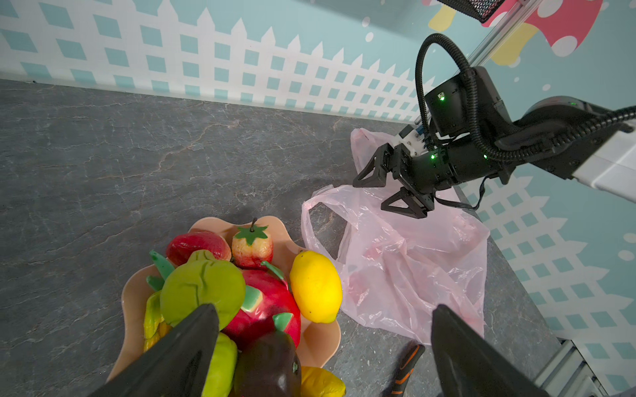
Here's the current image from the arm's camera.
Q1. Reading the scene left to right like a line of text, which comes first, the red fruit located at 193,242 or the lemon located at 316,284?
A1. the red fruit

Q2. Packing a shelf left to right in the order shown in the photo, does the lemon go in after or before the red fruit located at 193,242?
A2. after

